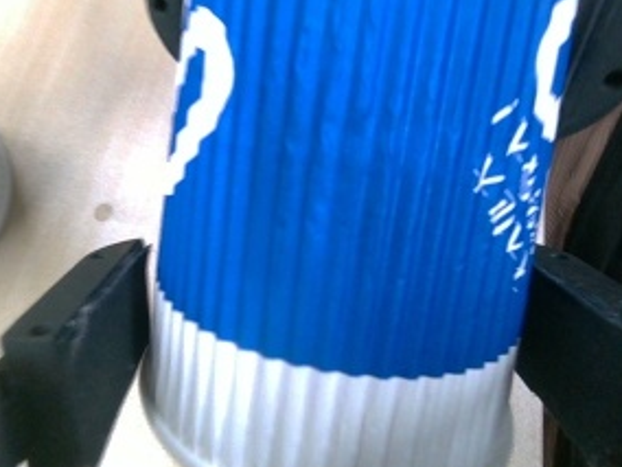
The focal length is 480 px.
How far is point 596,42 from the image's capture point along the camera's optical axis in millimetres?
71

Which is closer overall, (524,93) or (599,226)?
(524,93)

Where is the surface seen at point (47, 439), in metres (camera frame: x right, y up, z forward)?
(-0.037, -0.029, 0.063)

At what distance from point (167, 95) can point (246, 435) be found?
0.145 m

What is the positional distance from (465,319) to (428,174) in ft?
0.065

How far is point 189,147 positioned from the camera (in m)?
0.061

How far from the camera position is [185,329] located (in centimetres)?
6.6

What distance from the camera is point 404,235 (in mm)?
57

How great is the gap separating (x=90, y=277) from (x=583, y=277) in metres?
0.078

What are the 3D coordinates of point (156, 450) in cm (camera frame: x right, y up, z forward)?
(-4.5, -6.3, 13.4)

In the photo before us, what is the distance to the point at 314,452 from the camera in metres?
0.060

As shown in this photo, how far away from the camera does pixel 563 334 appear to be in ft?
0.242

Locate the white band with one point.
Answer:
[327, 411]

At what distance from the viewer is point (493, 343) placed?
65 millimetres

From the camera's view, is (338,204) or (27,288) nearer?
(338,204)

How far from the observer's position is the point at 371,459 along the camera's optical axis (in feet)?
0.200

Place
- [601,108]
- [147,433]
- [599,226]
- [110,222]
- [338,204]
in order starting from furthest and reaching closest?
[599,226] > [110,222] > [147,433] > [601,108] > [338,204]

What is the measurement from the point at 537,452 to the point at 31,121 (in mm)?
200
